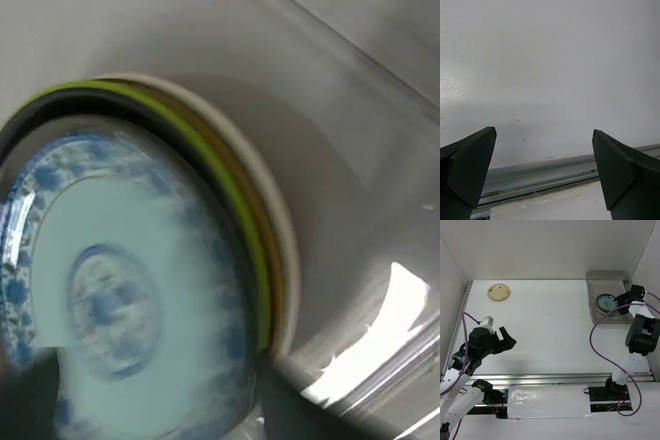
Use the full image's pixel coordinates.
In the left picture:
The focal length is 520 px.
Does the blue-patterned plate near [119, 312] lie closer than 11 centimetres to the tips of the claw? yes
